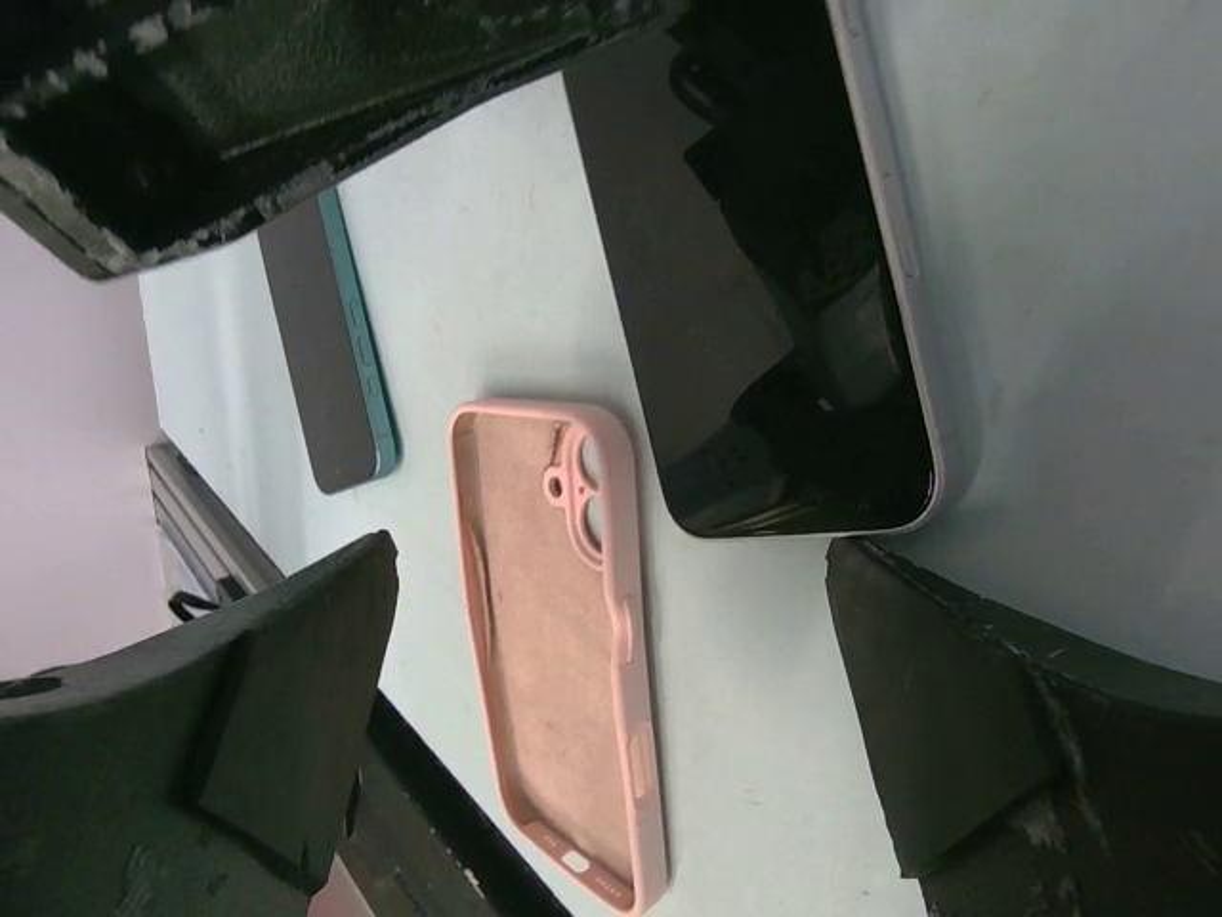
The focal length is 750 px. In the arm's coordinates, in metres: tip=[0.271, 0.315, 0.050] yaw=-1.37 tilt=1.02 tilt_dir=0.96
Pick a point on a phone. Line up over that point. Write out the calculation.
Phone: pixel (753, 224)
Spot straight below the gripper: (716, 517)
Offset right in the image ≈ 0.011 m
Offset up in the image ≈ 0.063 m
Image right, in the arm's axes = (cos(yaw), sin(yaw)) = (cos(-1.37), sin(-1.37)) = (0.199, -0.980)
Image up, in the arm's axes = (-sin(yaw), cos(yaw)) = (0.980, 0.199)
Move = offset right × image right + offset up × image up = 0.011 × (0.199, -0.980) + 0.063 × (0.980, 0.199) = (0.064, 0.002) m
New position = tip + move = (0.271, 0.315) + (0.064, 0.002) = (0.335, 0.317) m
Length of the move = √(0.064² + 0.002²) = 0.064 m
Lined up already (within 0.02 m)? 0.064 ≥ 0.02, so no
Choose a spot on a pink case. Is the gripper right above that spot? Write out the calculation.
Pink case: pixel (548, 581)
Spot straight below the gripper: (716, 517)
Offset right in the image ≈ -0.065 m
Offset up in the image ≈ -0.035 m
Image right, in the arm's axes = (cos(yaw), sin(yaw)) = (cos(-1.37), sin(-1.37)) = (0.199, -0.980)
Image up, in the arm's axes = (-sin(yaw), cos(yaw)) = (0.980, 0.199)
Move = offset right × image right + offset up × image up = -0.065 × (0.199, -0.980) + (-0.035) × (0.980, 0.199) = (-0.047, 0.057) m
New position = tip + move = (0.271, 0.315) + (-0.047, 0.057) = (0.224, 0.372) m
Length of the move = √((-0.047)² + 0.057²) = 0.074 m
Lined up (within 0.02 m)? 0.074 ≥ 0.02, so no
